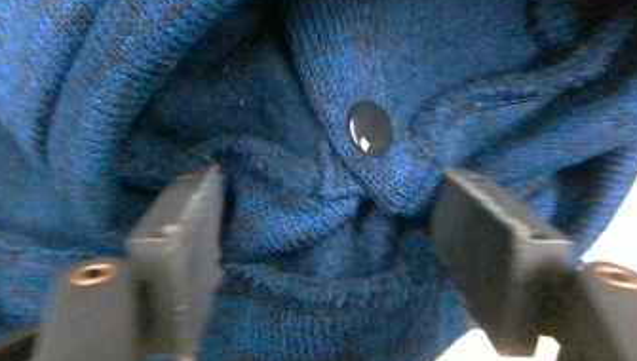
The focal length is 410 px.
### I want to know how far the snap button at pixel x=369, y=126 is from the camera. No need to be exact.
4 in

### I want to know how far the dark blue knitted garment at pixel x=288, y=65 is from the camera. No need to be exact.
4 in

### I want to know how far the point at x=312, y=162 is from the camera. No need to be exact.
4 in

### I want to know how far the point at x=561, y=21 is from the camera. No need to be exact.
4 in

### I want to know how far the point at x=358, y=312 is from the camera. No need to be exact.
4 in

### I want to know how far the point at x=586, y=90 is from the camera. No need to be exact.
4 in

